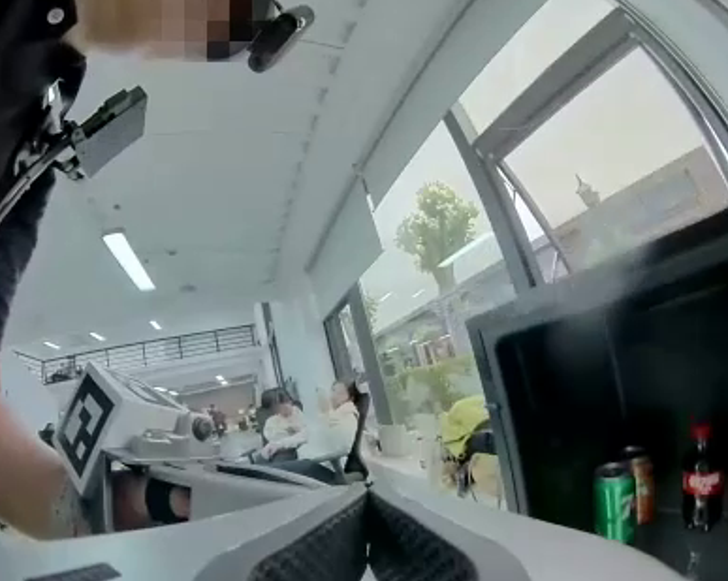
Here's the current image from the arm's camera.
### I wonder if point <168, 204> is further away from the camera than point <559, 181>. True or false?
True

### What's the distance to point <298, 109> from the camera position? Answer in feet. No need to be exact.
6ft

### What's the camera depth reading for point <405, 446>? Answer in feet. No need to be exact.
6ft

